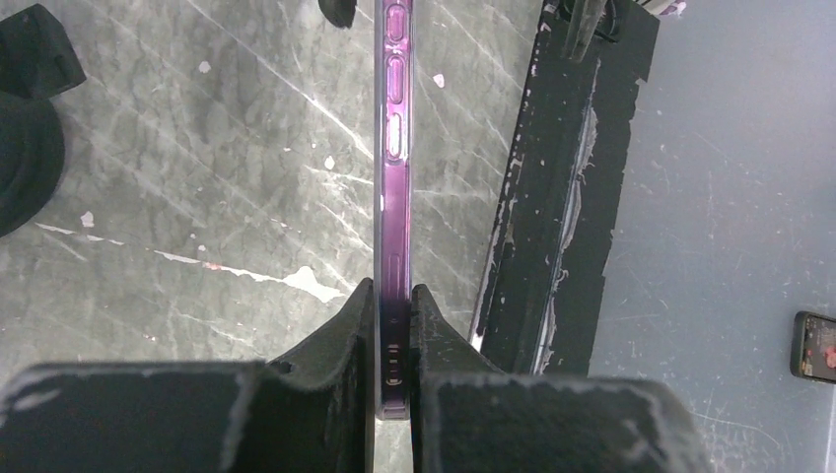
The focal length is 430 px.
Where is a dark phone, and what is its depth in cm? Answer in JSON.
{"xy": [813, 334], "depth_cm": 47.4}
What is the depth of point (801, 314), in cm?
47.2
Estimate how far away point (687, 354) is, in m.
0.409
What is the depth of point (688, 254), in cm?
41.2
